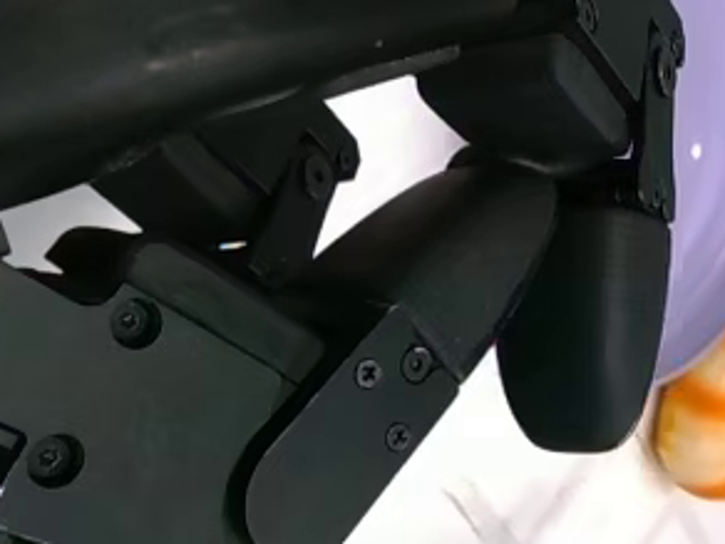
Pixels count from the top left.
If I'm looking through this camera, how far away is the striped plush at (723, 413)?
The striped plush at (723, 413) has a depth from the camera of 45.0 cm.
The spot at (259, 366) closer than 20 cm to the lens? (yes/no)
Yes
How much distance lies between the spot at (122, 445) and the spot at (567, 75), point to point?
The vector from the spot at (122, 445) to the spot at (567, 75) has a length of 7.2 cm.
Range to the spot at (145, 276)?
Along the camera's viewing axis, the spot at (145, 276) is 8.9 cm out.
